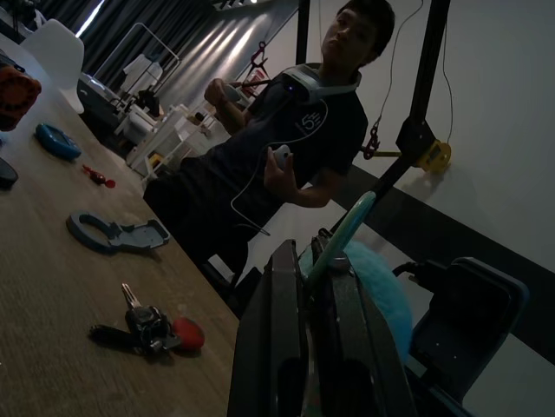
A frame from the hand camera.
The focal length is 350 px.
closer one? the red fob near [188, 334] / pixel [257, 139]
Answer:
I'd say the red fob near [188, 334].
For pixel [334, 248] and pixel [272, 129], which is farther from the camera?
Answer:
pixel [272, 129]
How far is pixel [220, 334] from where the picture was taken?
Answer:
Estimated at 44.7 centimetres.
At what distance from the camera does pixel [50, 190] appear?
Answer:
The depth is 40.2 centimetres.
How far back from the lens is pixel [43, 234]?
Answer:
I'd say 33.0 centimetres.
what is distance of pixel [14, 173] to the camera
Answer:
Its depth is about 35.2 centimetres.
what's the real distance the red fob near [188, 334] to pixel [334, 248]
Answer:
Estimated: 31.8 centimetres.
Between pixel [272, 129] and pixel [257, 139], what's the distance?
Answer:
Just about 6.7 centimetres.
